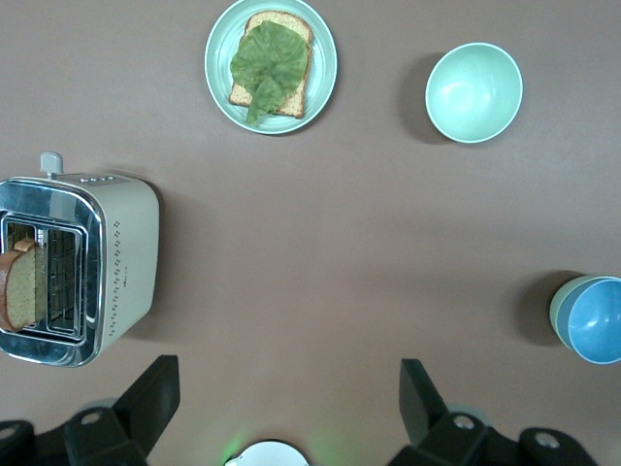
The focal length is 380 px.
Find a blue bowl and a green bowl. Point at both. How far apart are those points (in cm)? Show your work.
Blue bowl: pixel (587, 324), depth ≈ 62.1 cm
Green bowl: pixel (473, 96), depth ≈ 56.7 cm
Offset across the image ≈ 41.8 cm
Depth offset = 62.1 − 56.7 = 5.4 cm
Distance = √(offset across the image² + depth offset²) = √(41.8² + 5.4²) = 42.1 cm
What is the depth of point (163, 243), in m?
0.649
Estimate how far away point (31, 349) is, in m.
0.506
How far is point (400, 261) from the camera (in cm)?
63.6
